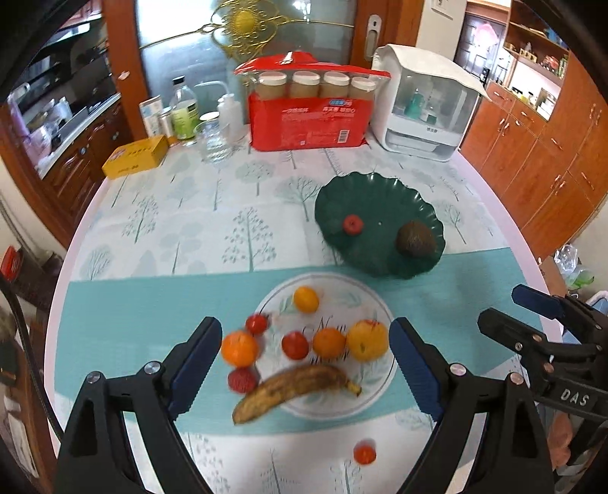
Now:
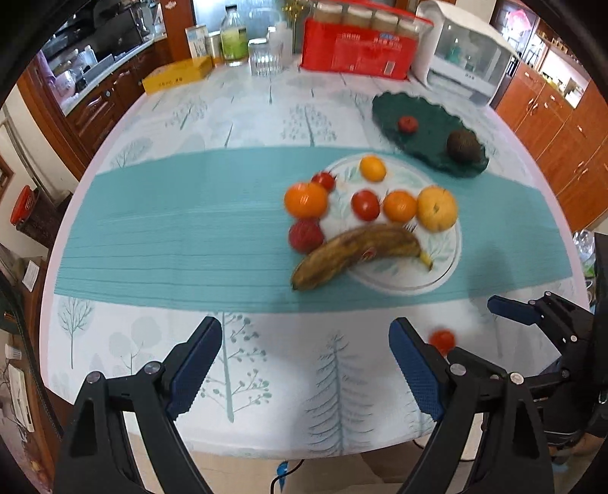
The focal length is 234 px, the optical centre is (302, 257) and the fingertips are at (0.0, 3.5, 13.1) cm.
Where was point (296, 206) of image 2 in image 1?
[230, 359]
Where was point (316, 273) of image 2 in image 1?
[250, 416]
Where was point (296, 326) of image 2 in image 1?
[242, 446]
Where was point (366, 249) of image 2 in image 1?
[289, 396]
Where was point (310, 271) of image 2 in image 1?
[244, 415]
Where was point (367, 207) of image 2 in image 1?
[295, 350]
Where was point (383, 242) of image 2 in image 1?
[305, 388]
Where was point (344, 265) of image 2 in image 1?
[274, 406]
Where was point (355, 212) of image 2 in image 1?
[286, 353]
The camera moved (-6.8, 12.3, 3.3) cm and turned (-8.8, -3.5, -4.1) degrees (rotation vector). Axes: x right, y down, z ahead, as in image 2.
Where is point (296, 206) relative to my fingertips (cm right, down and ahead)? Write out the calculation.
Match in image 1: (230, 359)
Lens distortion: too large to triangulate
Depth by eye ≈ 22.5 cm
Right of the camera = (x - centre x) × depth / focal length = (296 - 302) × 22.5 / 234 = -0.6 cm
Down from the camera = (y - centre y) × depth / focal length = (206 - 257) × 22.5 / 234 = -4.9 cm
Offset = (right, down, depth) - fingertips = (-0.6, -4.9, 22.5) - (0.0, 3.5, 13.1) = (-0.6, -8.4, 9.4) cm
If I closed now, would that point be between the fingertips? no
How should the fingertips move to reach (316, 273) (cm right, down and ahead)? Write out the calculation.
Match in image 1: (250, 416)
Lens distortion: too large to triangulate
Depth by eye ≈ 20.3 cm
Right of the camera = (x - centre x) × depth / focal length = (316 - 302) × 20.3 / 234 = 1.2 cm
Down from the camera = (y - centre y) × depth / focal length = (273 - 257) × 20.3 / 234 = 1.4 cm
Offset = (right, down, depth) - fingertips = (1.2, 1.4, 20.3) - (0.0, 3.5, 13.1) = (1.2, -2.1, 7.2) cm
If I closed now, would that point be between the fingertips? no
